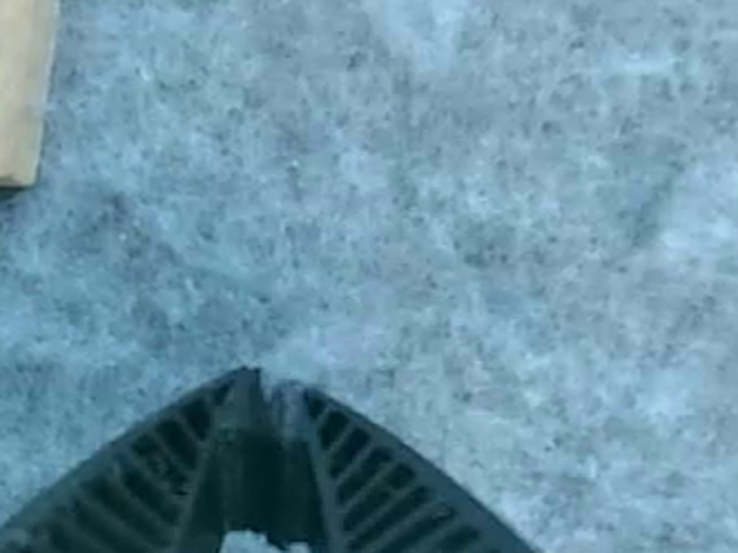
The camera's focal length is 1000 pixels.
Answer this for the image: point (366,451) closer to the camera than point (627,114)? Yes
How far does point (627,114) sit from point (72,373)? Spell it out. Eight centimetres
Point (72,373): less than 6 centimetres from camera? No
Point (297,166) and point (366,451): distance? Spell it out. Four centimetres
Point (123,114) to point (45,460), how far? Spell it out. Five centimetres
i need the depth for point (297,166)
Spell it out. Fourteen centimetres
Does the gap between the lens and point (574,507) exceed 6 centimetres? Yes
